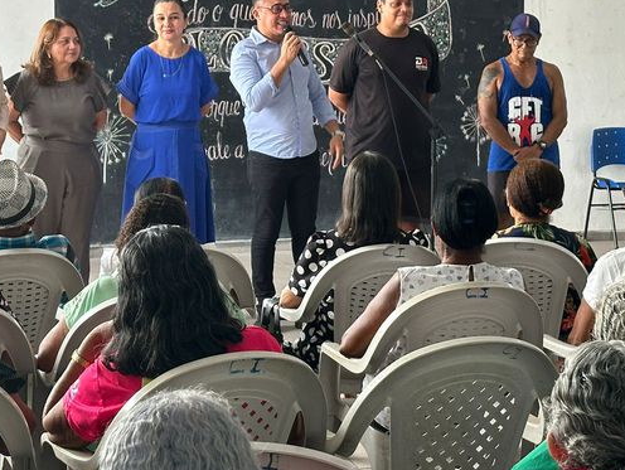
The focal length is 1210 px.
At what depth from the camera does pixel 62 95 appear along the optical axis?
5.62 m

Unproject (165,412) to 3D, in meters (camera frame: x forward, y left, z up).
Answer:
(1.33, 0.16, -0.20)

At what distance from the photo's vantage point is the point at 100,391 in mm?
2370

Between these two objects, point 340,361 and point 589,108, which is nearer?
point 340,361

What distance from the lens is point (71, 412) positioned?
2.39 metres

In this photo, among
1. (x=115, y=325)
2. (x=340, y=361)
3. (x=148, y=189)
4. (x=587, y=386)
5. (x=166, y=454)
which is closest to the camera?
(x=166, y=454)

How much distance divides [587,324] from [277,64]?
106 inches

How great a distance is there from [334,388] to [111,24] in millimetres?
4470

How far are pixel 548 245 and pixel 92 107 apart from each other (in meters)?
2.68

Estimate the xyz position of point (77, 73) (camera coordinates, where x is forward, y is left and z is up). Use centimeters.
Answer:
(565, 110, 76)

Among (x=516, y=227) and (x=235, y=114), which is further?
(x=235, y=114)

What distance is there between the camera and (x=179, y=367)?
7.27 ft

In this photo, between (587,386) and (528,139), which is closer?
(587,386)

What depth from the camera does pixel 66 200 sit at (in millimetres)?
5712

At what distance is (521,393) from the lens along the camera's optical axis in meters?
2.61

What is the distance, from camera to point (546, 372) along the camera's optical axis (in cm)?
258

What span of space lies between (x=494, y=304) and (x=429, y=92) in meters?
3.22

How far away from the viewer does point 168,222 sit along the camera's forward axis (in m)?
3.32

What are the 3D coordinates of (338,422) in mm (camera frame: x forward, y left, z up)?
(3826, -81, -591)

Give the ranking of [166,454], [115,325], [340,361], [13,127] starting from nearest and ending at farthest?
1. [166,454]
2. [115,325]
3. [340,361]
4. [13,127]

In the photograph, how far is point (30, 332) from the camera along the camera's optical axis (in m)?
3.80

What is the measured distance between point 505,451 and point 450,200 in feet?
2.78

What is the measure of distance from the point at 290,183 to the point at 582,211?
3.30m
